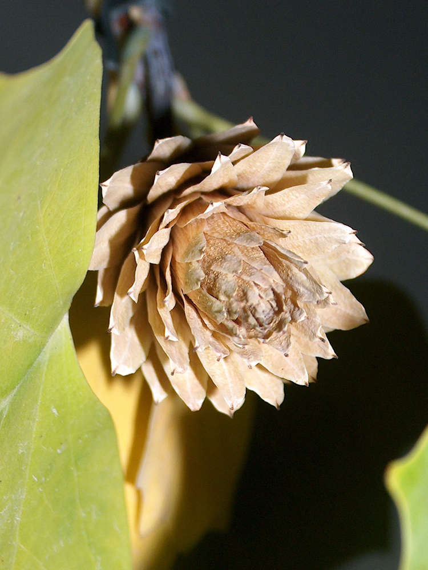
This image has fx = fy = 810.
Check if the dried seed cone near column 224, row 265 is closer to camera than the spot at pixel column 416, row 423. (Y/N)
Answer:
Y
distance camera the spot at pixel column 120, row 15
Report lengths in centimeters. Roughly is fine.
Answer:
The depth of the spot at pixel column 120, row 15 is 16 cm.
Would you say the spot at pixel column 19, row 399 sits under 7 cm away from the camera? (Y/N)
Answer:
N
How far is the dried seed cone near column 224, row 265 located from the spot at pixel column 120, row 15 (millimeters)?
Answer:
The dried seed cone near column 224, row 265 and the spot at pixel column 120, row 15 are 70 mm apart.
